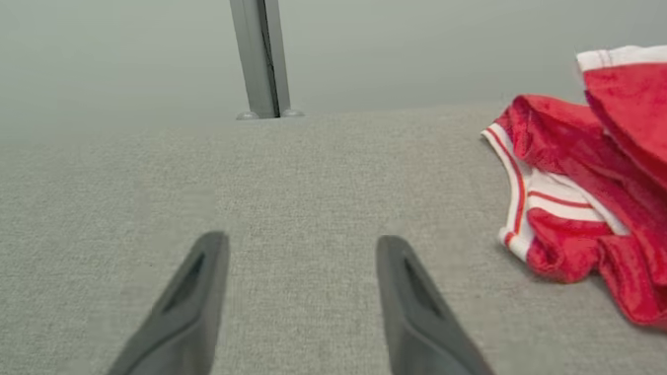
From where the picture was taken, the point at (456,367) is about 7.7 centimeters away.
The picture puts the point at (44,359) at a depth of 21.1 centimeters.
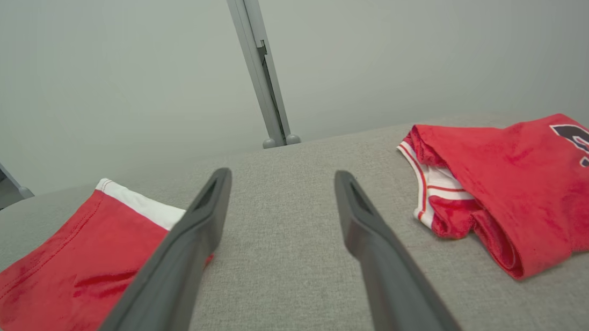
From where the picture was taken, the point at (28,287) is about 21.4 centimeters away.
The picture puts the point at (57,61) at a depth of 66.1 centimeters.
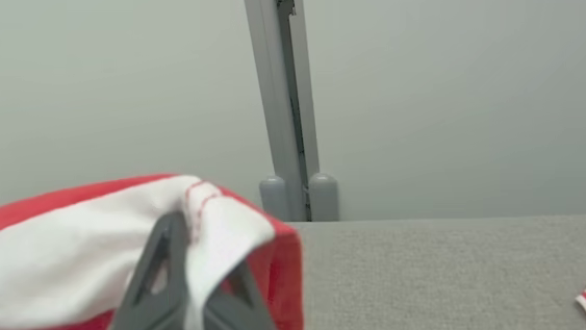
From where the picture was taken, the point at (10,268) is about 10.8 centimeters away.
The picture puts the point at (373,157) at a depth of 72.0 centimeters.
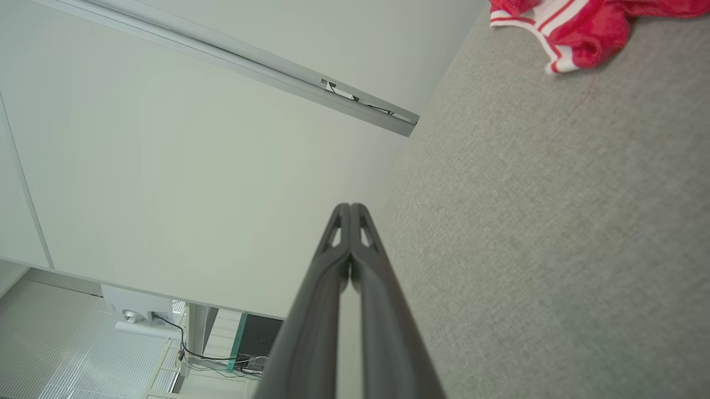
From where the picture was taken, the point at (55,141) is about 71.3 centimeters away.
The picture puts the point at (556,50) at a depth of 17.8 centimeters.
